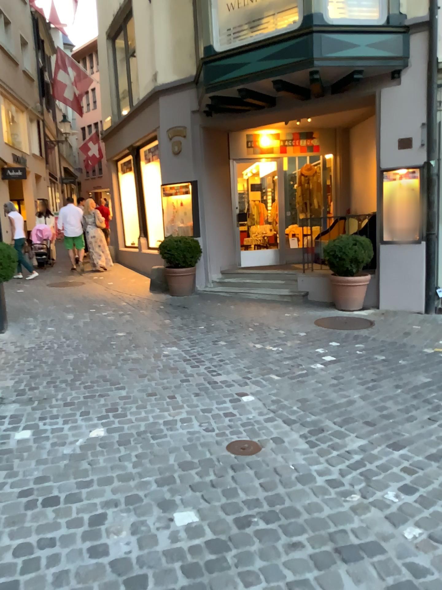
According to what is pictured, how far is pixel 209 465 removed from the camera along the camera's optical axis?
8.72 feet

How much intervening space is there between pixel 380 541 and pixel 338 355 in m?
2.70

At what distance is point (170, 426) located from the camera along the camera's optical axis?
10.4 ft

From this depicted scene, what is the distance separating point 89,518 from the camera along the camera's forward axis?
2.19 m

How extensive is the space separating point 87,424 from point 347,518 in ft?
5.84

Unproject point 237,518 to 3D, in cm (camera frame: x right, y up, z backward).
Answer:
(8, -102, -217)

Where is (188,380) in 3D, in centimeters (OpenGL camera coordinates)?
(-26, -76, -405)

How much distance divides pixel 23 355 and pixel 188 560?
3.48 metres

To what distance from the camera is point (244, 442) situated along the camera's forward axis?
292cm

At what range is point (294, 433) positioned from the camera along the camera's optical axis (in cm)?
303

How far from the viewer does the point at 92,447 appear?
9.43 feet

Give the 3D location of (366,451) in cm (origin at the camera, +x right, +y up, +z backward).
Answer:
(83, -92, -276)

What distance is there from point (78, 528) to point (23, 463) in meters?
0.74

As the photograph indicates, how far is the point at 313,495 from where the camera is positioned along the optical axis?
2.34 metres

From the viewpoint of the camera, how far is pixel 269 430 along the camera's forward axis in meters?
3.08

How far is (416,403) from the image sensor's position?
3.43 meters
